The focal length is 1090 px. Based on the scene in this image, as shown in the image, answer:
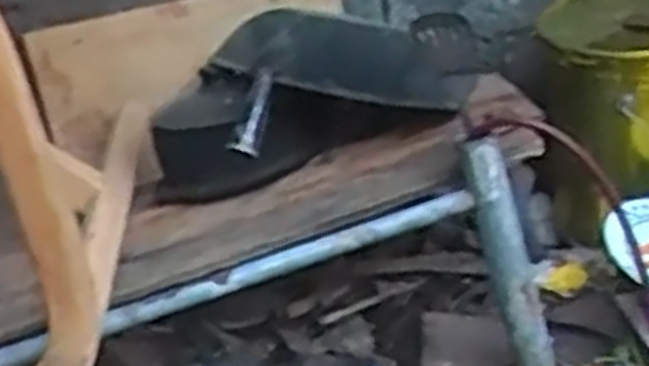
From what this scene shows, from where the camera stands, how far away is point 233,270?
1.276 m

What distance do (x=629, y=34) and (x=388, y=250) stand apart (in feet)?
1.575

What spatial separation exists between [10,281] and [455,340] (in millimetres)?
579

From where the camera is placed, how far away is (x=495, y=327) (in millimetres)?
1475

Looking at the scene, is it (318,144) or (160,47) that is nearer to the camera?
(318,144)

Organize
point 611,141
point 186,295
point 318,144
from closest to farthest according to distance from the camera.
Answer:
point 186,295 → point 318,144 → point 611,141

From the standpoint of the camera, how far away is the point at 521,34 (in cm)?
176.4

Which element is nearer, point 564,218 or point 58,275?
point 58,275

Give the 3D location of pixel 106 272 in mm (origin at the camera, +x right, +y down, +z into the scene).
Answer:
(-248, 103, 1304)

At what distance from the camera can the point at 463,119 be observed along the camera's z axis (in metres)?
1.324

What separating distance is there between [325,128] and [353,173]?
7.0 centimetres

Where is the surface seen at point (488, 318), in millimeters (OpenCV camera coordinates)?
(227, 189, 1508)

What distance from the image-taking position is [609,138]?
1593 millimetres

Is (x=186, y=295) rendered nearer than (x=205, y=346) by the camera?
Yes

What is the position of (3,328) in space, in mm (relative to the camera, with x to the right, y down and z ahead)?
(-368, 169, 1327)

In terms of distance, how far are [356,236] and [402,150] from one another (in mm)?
176

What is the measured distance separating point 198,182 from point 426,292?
36.3cm

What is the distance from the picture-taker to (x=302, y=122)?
1418 millimetres

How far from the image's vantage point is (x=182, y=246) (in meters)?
1.396

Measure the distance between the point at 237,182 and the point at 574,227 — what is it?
55.9 centimetres

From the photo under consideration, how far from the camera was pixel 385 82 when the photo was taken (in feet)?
4.562

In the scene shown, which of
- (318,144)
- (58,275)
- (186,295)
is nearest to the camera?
(58,275)

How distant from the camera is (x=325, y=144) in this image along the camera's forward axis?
143.9cm
